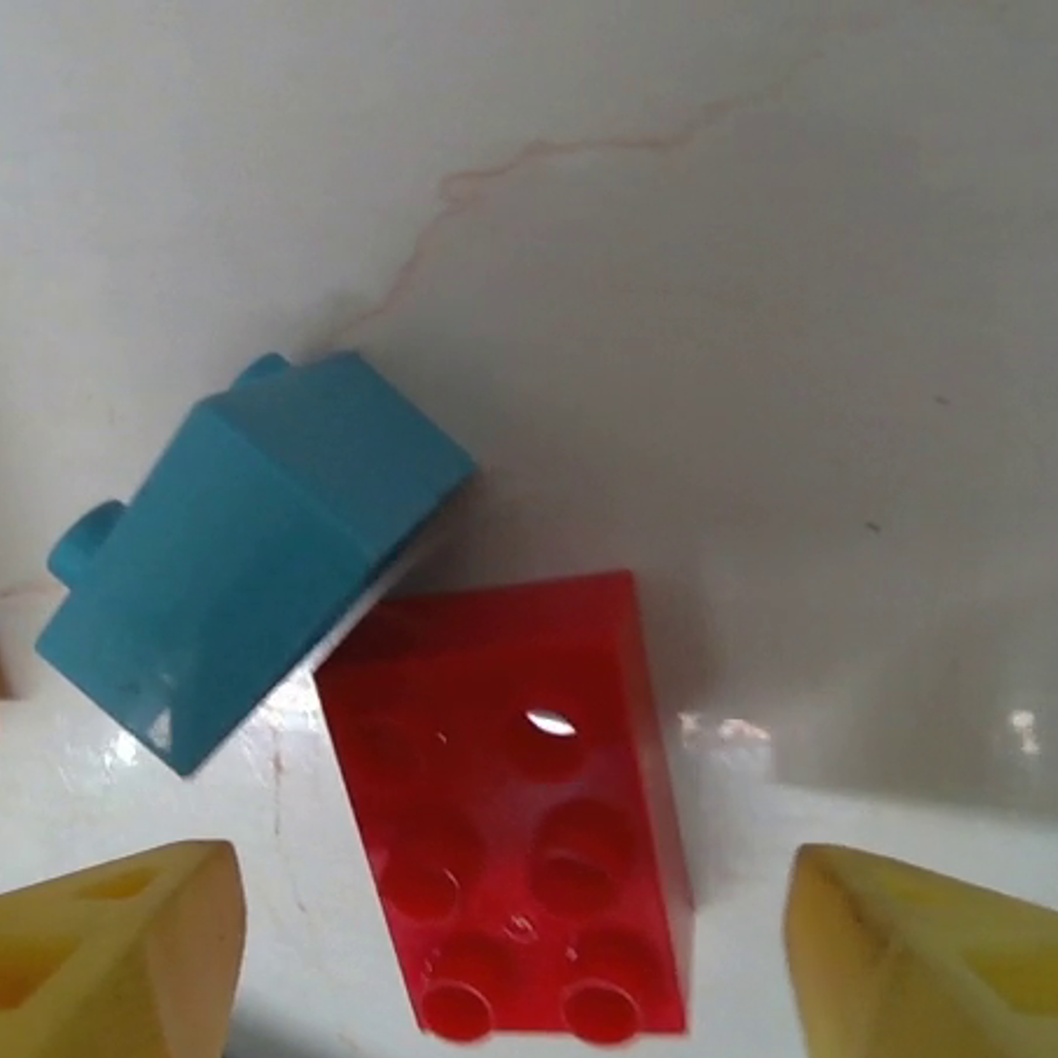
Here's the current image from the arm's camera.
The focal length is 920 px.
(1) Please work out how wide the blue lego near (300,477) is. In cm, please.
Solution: 1.9 centimetres
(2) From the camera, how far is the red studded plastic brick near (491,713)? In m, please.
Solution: 0.090 metres
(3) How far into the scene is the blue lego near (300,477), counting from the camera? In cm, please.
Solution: 7.3 centimetres
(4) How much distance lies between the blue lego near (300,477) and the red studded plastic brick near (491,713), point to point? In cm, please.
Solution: 3.1 centimetres
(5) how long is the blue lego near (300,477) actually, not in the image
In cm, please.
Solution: 4.2 centimetres
